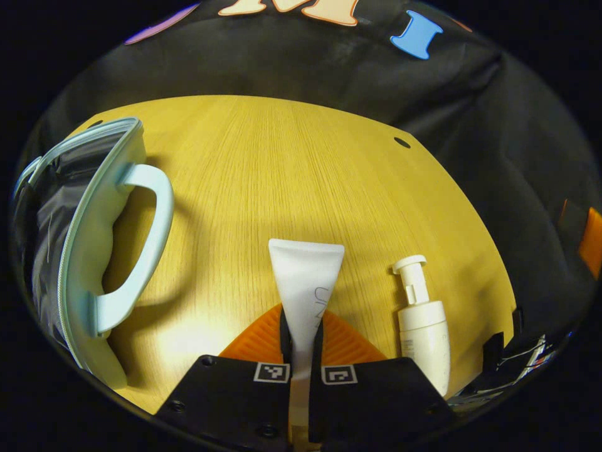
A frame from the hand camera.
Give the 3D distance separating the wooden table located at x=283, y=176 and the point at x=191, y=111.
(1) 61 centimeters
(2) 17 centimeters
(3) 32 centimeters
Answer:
(3)
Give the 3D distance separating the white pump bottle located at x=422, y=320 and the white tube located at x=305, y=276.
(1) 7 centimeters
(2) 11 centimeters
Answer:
(2)
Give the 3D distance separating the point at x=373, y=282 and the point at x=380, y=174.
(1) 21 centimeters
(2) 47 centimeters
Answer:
(1)
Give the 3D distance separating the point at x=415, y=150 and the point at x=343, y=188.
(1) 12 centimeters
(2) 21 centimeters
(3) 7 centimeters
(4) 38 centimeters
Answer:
(4)
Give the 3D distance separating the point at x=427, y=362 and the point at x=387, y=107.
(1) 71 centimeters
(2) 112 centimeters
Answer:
(1)
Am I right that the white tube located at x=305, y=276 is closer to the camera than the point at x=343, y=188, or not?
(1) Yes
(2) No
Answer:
(1)
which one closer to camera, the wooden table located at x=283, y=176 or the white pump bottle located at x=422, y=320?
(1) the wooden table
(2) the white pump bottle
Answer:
(2)
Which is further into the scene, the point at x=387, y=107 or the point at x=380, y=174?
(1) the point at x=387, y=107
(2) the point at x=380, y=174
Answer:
(1)
